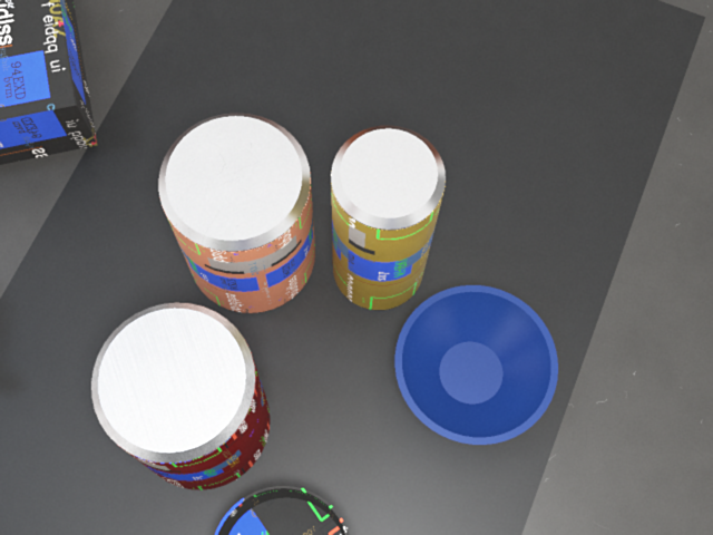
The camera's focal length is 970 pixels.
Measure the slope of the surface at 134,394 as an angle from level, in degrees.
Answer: 0 deg
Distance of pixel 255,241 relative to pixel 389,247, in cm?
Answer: 6.4 cm
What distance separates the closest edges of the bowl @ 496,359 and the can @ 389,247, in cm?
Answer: 1.1 cm
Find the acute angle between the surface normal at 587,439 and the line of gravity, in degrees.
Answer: 0 deg
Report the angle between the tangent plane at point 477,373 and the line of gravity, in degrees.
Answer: 90 deg
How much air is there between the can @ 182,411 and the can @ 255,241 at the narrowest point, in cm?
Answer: 2.8 cm
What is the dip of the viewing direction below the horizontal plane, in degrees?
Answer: 71 deg
